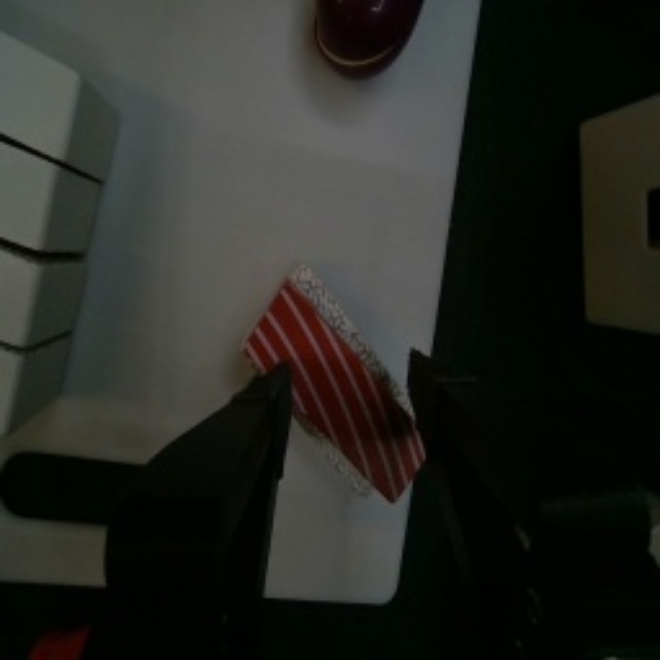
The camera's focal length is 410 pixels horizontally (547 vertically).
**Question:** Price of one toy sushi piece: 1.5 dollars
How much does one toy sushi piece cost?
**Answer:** 1.5 dollars

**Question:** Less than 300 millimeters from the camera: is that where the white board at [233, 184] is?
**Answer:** Yes

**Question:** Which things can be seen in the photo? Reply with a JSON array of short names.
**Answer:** ["toy salmon sushi", "white cutting board", "gripper fingers", "shiny dark red object", "white slotted block", "pale box-like object"]

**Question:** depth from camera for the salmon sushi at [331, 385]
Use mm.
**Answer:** 148

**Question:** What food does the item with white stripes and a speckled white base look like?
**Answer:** salmon sushi

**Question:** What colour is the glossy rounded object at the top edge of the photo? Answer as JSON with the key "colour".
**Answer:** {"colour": "dark red"}

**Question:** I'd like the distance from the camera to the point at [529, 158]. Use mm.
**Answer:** 200

